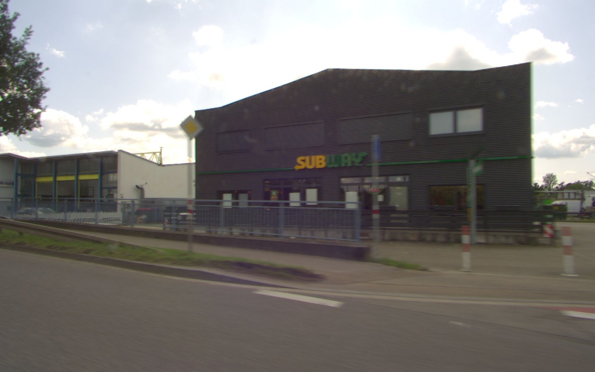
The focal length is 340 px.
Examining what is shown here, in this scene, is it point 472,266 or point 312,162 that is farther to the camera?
point 312,162

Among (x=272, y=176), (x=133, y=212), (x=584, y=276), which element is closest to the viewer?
(x=584, y=276)

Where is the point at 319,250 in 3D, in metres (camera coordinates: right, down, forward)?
(0.54, 1.58, 8.67)

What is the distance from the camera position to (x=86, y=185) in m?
40.6

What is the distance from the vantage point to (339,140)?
60.1 feet

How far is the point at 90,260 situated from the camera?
751 centimetres

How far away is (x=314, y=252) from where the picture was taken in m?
8.70

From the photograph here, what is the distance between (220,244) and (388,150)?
10457 mm

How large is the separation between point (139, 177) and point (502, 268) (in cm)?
3071

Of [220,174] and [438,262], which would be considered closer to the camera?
[438,262]

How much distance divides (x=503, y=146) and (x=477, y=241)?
497 centimetres

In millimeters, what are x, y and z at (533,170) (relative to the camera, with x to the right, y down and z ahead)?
(10144, -641, 15114)

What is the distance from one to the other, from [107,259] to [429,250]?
972cm

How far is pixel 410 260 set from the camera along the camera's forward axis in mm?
9977

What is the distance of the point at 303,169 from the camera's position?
18.9 metres

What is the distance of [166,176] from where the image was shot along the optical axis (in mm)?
35120

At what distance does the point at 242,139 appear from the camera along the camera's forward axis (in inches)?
810

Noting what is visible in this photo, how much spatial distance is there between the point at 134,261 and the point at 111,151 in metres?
26.5

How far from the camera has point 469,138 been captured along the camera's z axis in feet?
52.6

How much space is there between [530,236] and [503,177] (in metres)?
3.59

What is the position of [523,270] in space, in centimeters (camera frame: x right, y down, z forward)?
(538, 193, 829)

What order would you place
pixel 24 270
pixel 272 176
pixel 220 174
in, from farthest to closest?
pixel 220 174 → pixel 272 176 → pixel 24 270

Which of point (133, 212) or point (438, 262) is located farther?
point (133, 212)
